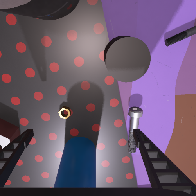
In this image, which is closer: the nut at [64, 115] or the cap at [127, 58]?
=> The cap.
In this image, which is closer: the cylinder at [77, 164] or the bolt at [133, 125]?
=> The cylinder.
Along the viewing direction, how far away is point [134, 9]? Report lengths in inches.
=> 5.5 inches.
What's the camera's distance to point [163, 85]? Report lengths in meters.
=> 0.162 meters.
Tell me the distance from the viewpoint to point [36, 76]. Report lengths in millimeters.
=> 155 millimeters.
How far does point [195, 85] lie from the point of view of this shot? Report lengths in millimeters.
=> 162 millimeters.
